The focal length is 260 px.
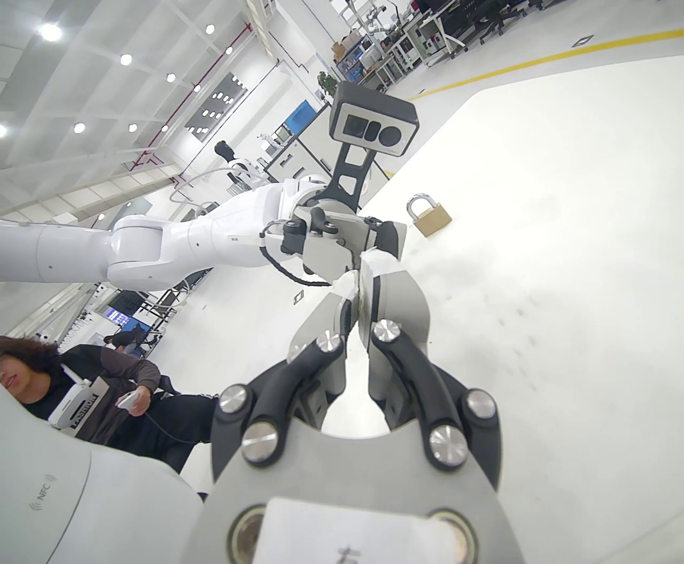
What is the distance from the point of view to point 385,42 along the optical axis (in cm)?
497.6

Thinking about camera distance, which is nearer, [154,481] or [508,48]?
[154,481]

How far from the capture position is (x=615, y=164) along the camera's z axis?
0.228m

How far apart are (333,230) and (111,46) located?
17.415 feet

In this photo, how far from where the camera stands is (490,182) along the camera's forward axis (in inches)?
13.60

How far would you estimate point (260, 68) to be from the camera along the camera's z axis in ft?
18.625

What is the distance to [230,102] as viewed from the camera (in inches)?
227.64

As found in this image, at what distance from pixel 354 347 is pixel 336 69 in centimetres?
655.8

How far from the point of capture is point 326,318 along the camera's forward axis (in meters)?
0.098

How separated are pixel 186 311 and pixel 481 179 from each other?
653.3 centimetres

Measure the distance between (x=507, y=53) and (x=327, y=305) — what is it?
13.370 ft

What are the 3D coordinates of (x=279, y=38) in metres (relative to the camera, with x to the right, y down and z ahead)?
(-1.494, -5.236, 5.361)

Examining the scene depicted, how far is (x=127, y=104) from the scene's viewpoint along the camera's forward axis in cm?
431.1

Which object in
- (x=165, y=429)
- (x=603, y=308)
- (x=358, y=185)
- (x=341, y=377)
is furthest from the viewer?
(x=165, y=429)

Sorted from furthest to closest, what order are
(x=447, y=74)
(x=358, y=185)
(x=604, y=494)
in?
1. (x=447, y=74)
2. (x=358, y=185)
3. (x=604, y=494)

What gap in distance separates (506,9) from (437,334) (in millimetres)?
5717

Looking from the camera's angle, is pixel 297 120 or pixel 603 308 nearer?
pixel 603 308

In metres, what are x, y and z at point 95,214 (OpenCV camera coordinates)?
(-4.771, -1.103, 4.482)

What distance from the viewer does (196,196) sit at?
586.3 cm

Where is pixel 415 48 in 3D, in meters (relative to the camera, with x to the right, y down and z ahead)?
(1.386, -4.507, 4.886)

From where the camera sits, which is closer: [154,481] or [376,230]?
[376,230]

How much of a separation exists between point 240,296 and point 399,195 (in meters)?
4.094

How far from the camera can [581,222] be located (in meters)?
0.220
